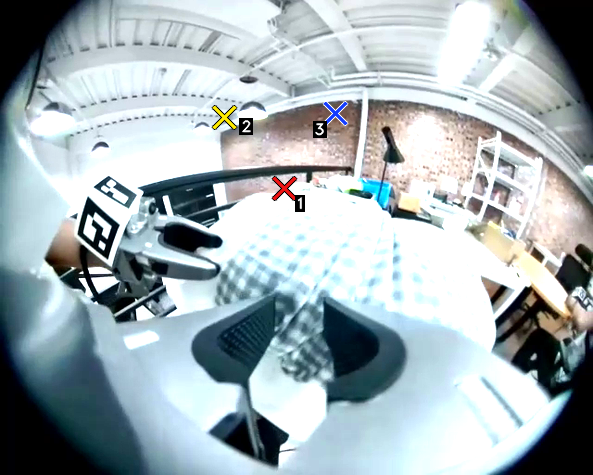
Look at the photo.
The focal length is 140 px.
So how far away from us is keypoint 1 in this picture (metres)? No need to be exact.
1.1 metres
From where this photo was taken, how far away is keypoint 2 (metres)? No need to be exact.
4.5 metres
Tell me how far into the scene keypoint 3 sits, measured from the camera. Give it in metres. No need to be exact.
2.4 metres
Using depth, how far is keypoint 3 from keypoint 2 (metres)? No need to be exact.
4.9 metres
